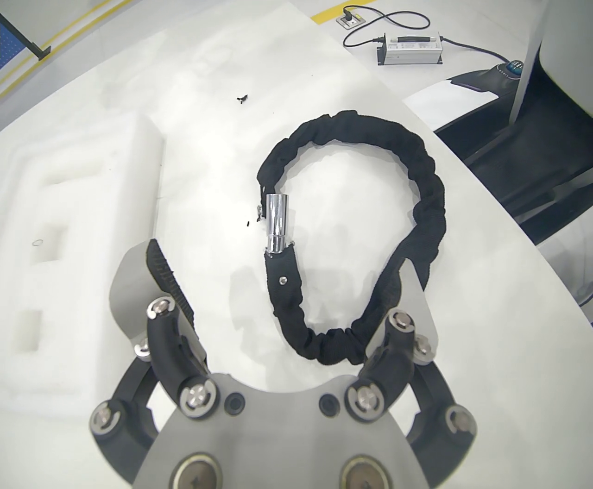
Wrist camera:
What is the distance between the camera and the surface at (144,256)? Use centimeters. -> 9.7 cm
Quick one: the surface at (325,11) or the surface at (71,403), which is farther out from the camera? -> the surface at (325,11)
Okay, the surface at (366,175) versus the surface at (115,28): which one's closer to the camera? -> the surface at (366,175)
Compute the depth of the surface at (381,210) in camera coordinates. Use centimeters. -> 21.2 cm
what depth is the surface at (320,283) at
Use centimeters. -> 19.8 cm
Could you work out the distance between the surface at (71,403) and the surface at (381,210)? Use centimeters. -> 30.8 cm
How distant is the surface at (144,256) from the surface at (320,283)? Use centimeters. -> 14.2 cm
